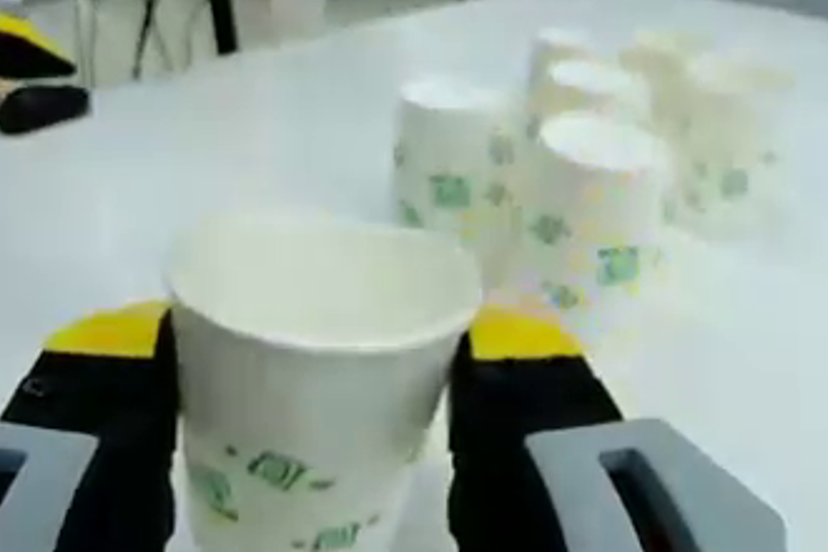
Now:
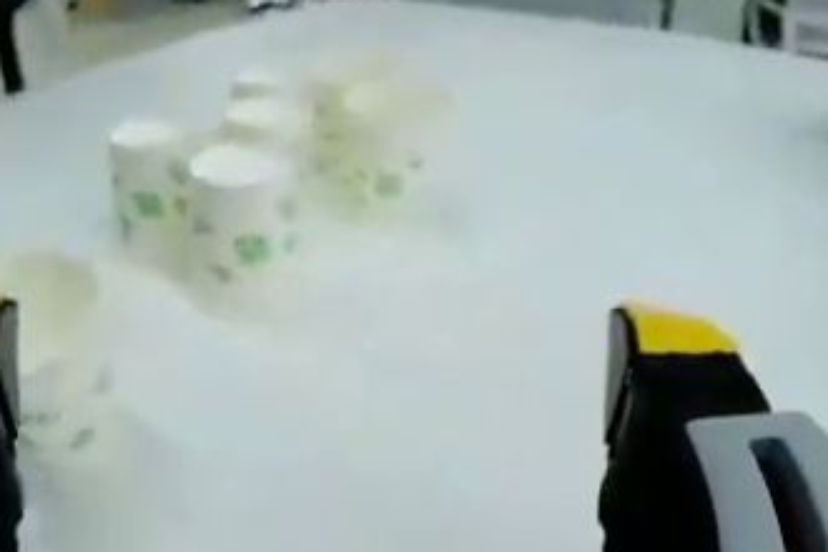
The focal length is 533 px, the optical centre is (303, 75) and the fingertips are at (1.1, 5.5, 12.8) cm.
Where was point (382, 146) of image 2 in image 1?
[737, 132]
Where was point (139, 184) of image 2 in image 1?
[439, 161]
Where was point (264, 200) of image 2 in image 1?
[650, 191]
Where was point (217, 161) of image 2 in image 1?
[576, 134]
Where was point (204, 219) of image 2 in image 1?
[554, 214]
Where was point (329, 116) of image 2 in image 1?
[670, 93]
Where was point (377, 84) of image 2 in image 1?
[710, 53]
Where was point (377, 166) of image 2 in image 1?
[726, 158]
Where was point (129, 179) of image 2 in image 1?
[424, 154]
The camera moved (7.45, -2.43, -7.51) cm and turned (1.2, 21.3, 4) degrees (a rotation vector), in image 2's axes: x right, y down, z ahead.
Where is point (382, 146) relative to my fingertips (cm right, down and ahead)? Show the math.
In image 1: (737, 132)
Lens distortion: too large to triangulate
Depth by eye ≈ 32.2 cm
Right of the camera = (x - centre x) * depth / focal length = (382 - 303) * 32.2 / 533 = 4.8 cm
Down from the camera = (y - centre y) * depth / focal length = (146 - 75) * 32.2 / 533 = 4.3 cm
Offset = (right, down, depth) - fingertips = (4.8, 4.3, 32.2) - (1.1, 5.5, 12.8) = (3.7, -1.2, 19.4) cm
Would the fingertips close on that exact spot? no
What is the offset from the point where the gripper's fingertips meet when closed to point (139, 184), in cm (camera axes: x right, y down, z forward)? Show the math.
In image 1: (439, 161)
Lens distortion: too large to triangulate
Depth by eye ≈ 29.5 cm
Right of the camera ≈ -9.6 cm
Down from the camera ≈ 6.3 cm
Offset = (right, down, depth) - fingertips = (-9.6, 6.3, 29.5) - (1.1, 5.5, 12.8) = (-10.7, 0.8, 16.7) cm
Would the fingertips close on that exact spot? no
